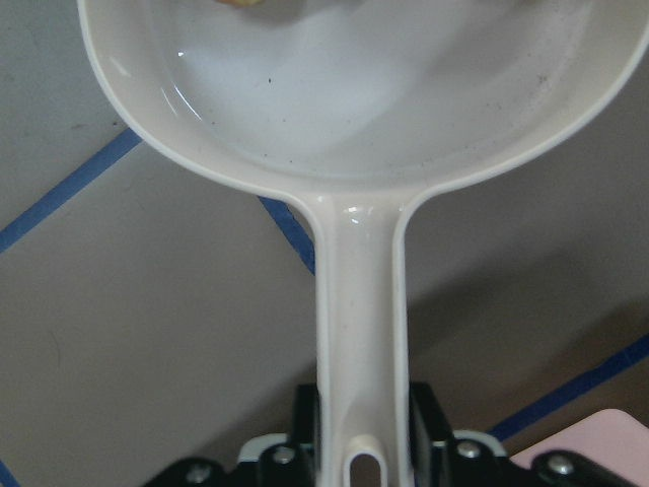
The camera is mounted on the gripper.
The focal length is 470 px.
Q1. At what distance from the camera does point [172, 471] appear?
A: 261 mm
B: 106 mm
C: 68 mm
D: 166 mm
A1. B

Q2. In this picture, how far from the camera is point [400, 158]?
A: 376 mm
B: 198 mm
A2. B

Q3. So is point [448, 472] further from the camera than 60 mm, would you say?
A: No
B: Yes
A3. B

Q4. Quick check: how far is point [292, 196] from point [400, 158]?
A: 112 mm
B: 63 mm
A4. B

